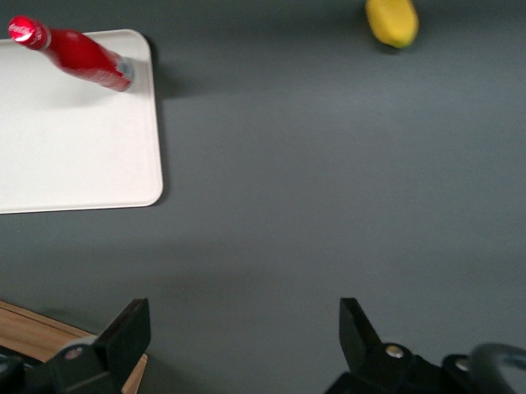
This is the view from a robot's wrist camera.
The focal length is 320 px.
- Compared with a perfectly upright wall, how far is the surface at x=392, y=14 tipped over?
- 86 degrees.
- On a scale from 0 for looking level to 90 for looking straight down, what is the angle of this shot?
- 81 degrees.
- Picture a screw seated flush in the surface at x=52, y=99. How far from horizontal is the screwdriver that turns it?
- 90 degrees.
